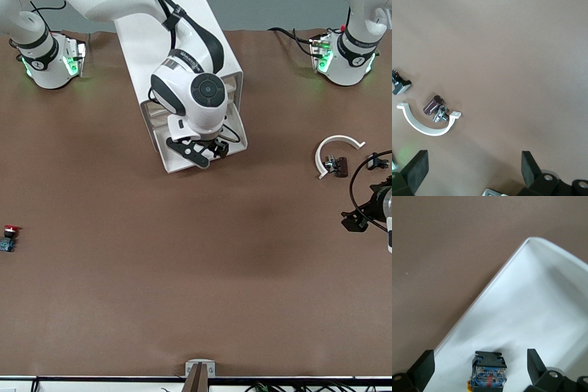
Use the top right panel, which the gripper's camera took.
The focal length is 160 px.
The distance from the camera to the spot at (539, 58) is 352 mm.
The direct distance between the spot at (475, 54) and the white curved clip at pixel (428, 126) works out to 288 mm.
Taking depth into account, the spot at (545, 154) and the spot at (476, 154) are 215 mm apart.
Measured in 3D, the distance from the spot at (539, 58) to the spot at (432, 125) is 369 mm.
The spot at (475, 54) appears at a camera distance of 373 mm.
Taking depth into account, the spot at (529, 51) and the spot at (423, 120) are 378 mm apart.
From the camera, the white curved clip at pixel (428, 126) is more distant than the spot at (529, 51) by 155 mm.
